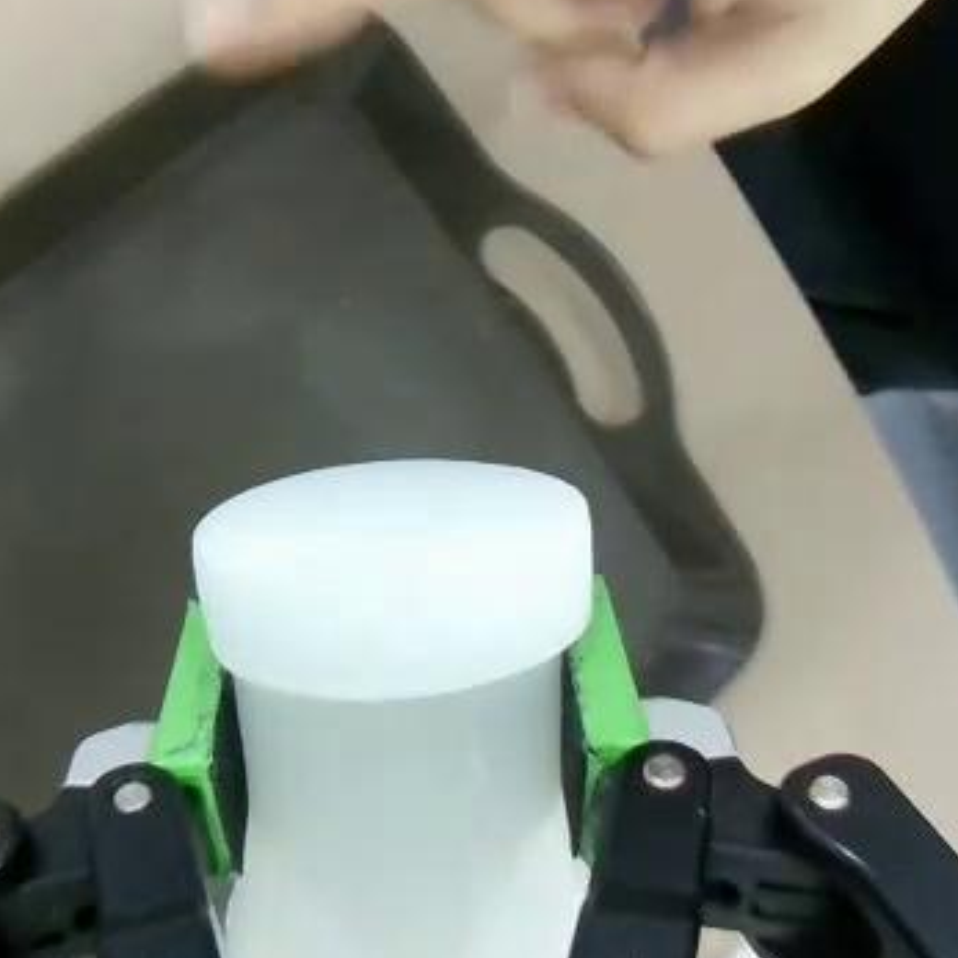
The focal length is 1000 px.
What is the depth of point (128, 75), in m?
0.313
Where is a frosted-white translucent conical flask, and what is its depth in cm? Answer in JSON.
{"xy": [398, 605], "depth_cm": 11.1}
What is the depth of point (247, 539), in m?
0.122
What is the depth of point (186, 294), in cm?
31.7
